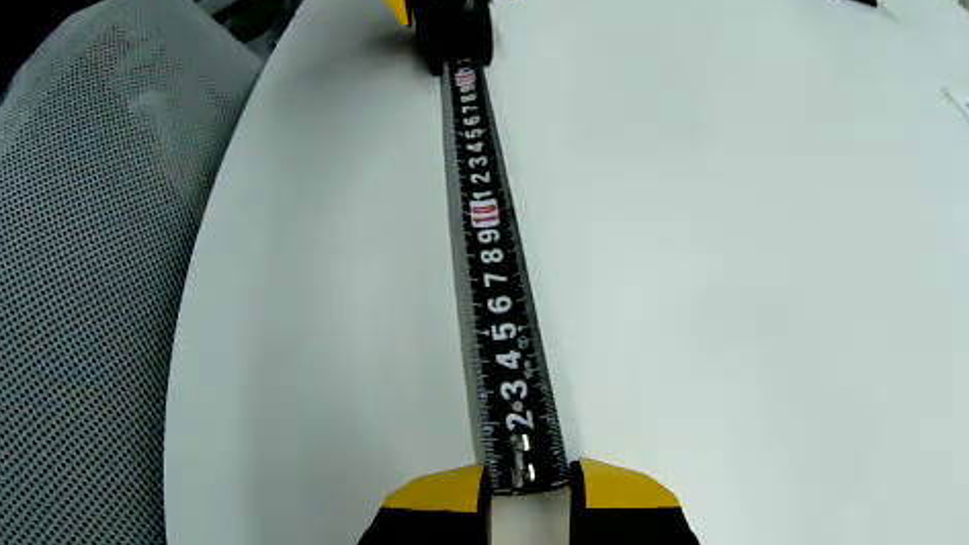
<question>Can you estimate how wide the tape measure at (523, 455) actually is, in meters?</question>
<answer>0.026 m</answer>
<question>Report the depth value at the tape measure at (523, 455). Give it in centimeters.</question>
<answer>11.6 cm</answer>
